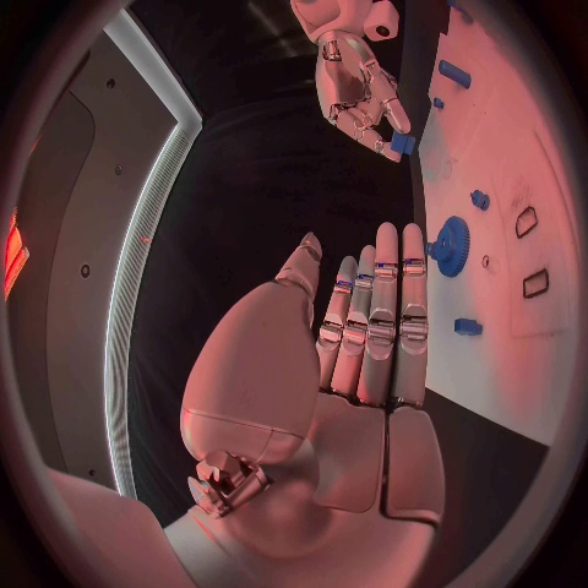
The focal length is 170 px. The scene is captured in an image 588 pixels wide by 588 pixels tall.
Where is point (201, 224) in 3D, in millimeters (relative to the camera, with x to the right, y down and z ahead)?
(-537, -312, 801)

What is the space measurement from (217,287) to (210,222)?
0.304 m

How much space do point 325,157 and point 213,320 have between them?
799 millimetres

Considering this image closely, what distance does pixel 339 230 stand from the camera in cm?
61.7

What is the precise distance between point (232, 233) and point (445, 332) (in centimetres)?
81.3

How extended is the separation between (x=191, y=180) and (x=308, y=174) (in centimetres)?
81.6

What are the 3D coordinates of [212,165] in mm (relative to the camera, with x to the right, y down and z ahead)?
(-539, -650, 844)

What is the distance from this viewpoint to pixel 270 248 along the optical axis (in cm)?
68.0

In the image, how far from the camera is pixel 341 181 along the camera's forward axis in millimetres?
639

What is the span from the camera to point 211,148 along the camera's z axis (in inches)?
34.47

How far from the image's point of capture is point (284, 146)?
723 mm

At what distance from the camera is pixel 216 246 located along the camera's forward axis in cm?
75.4

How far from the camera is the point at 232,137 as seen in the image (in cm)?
83.2

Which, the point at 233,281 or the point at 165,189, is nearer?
the point at 233,281

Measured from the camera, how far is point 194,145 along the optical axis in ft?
3.130

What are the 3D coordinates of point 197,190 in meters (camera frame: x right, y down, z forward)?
(-0.629, -0.524, 0.851)

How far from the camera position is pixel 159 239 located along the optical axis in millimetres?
908

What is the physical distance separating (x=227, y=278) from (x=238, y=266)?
7.1 centimetres

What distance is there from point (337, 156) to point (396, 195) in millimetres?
302

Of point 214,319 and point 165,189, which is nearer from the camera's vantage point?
point 214,319

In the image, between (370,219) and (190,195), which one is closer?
(370,219)
